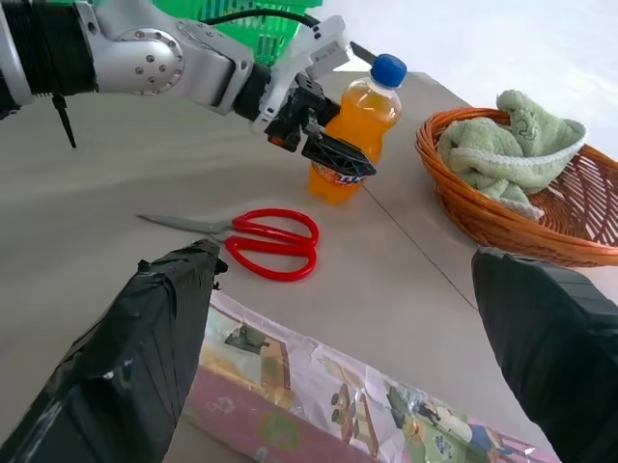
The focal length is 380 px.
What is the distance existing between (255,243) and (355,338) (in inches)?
4.40

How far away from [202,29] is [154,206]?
151mm

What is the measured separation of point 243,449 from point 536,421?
176 millimetres

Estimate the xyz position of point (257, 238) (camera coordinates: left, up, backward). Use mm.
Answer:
(42, -5, -331)

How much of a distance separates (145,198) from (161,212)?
24 millimetres

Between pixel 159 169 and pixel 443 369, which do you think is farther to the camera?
pixel 159 169

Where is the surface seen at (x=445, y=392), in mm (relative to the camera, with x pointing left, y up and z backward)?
(-96, -109, -260)

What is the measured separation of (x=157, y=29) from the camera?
9.58 inches

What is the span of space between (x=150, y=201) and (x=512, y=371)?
322mm

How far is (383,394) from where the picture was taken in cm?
20.0

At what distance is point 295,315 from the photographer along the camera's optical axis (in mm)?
283

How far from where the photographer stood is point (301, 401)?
185 mm

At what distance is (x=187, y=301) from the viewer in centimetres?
7.8

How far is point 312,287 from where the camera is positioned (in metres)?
0.306

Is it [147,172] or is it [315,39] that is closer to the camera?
[315,39]

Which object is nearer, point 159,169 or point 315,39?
point 315,39

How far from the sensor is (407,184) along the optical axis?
17.75 inches

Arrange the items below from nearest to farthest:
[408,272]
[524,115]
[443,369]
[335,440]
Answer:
[335,440]
[443,369]
[408,272]
[524,115]

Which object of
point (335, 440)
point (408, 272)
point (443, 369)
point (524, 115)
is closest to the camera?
point (335, 440)

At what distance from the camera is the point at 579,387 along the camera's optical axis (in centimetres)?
6.2

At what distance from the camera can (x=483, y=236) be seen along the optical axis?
0.382 meters

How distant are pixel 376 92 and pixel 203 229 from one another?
0.186m

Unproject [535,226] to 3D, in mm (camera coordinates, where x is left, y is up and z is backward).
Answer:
(-189, 6, -312)
